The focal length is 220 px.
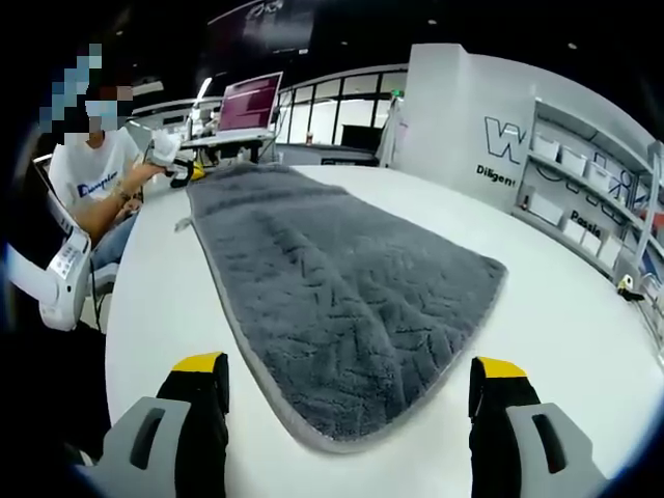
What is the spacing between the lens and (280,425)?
0.091 meters

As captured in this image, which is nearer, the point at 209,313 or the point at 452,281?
the point at 209,313

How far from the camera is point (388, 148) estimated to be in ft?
7.808

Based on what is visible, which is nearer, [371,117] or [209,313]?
[209,313]

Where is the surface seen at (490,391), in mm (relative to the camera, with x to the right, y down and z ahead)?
(60, 54, 63)

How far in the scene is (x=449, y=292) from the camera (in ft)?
0.667

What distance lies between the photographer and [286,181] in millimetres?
531

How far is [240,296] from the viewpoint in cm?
16.8

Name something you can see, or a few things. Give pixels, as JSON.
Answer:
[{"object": "table", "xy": [156, 311]}, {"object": "white shirt", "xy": [98, 182]}]

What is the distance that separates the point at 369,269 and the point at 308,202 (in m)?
0.220

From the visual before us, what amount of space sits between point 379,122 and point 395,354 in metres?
4.002

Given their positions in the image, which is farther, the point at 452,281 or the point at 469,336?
the point at 452,281

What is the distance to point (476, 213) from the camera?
23.61 inches

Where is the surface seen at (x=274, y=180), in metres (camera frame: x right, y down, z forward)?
(-0.179, -0.208, 0.529)

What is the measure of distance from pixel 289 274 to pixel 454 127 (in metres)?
2.795

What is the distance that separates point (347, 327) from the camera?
0.152 metres

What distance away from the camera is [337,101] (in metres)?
3.715

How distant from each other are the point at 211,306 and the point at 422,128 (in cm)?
289.9
